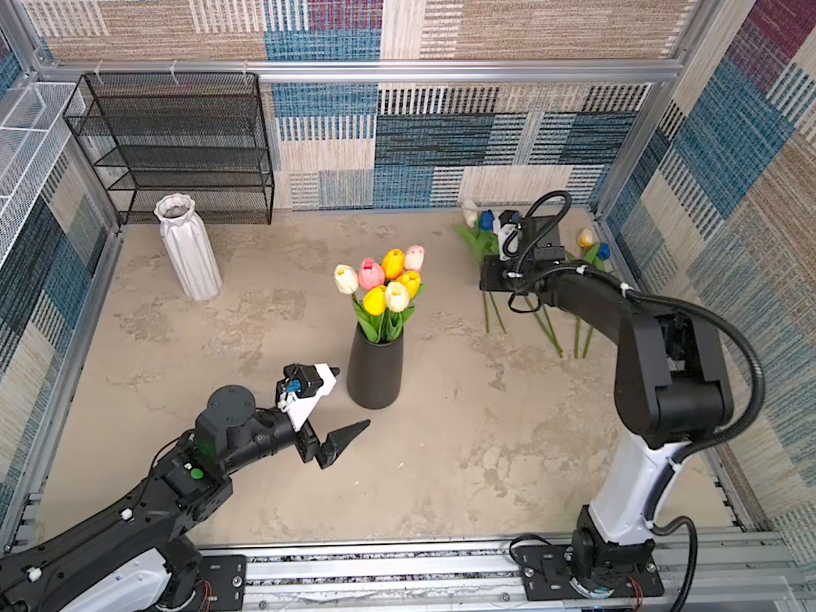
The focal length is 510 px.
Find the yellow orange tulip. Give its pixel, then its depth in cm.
(393, 260), 72.2 cm
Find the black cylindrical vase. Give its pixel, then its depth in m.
(380, 365), 0.886 m
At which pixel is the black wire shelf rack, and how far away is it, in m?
(220, 162), 1.173 m
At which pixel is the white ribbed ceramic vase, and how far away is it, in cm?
(207, 281), 104.3 cm
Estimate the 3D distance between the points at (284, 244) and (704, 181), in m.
0.843
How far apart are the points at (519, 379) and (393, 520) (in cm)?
35.3
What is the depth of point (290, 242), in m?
1.182
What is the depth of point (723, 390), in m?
0.527
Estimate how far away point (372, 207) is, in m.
1.274
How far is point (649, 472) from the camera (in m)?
0.570
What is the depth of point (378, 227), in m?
1.217
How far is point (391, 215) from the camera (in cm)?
128.8
